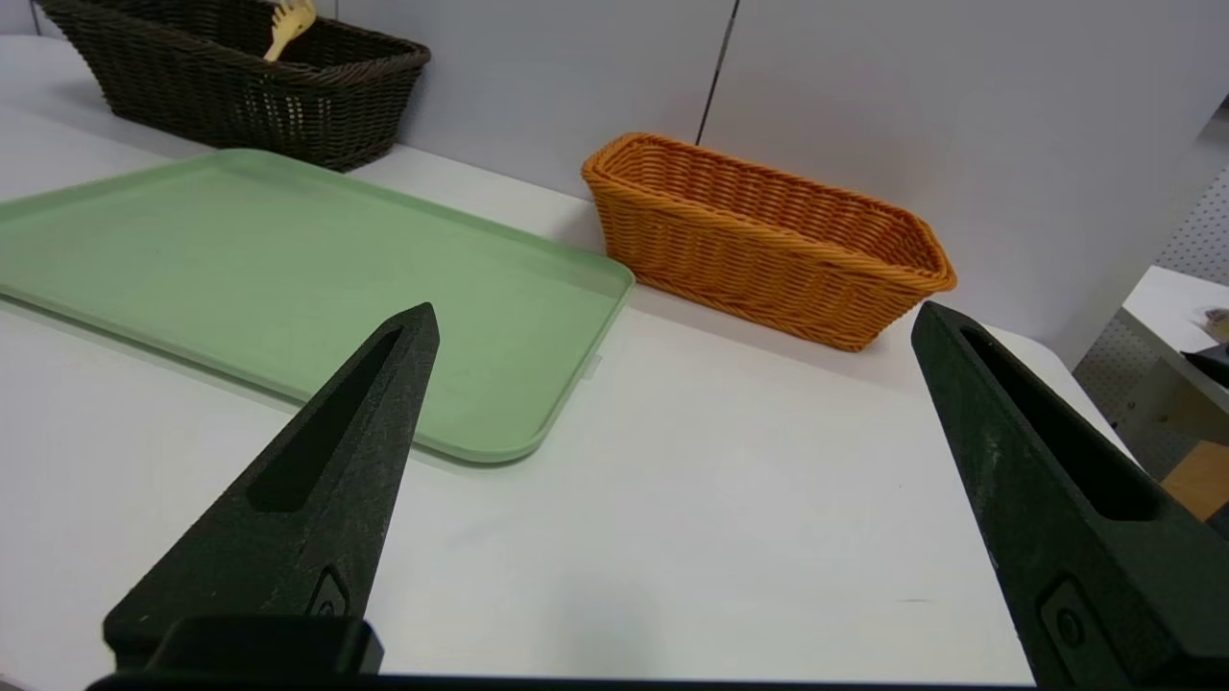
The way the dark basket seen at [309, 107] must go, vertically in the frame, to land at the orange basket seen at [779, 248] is down.
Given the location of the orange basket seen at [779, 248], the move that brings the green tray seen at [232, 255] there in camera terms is 38 centimeters to the right, 1 centimeter up and 3 centimeters forward.
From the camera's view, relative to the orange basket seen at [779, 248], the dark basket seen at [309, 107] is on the left.
